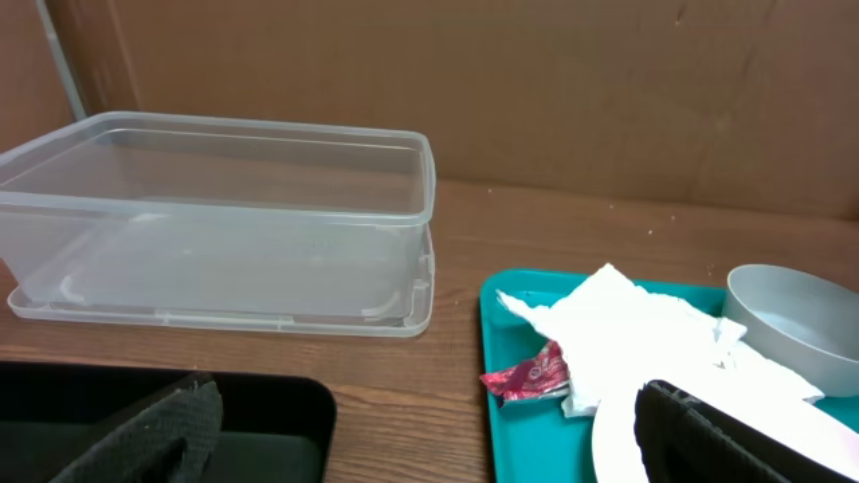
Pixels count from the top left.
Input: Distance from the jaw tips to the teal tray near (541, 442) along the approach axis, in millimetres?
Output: approximately 117 millimetres
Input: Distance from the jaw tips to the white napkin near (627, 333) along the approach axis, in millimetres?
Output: approximately 198 millimetres
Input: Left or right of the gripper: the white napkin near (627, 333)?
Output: right
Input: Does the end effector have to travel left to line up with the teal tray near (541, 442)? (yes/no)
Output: no
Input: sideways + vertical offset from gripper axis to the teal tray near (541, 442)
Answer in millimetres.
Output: right 68 millimetres; down 157 millimetres
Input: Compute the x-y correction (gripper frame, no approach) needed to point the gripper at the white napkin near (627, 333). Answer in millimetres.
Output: right 150 millimetres; down 137 millimetres
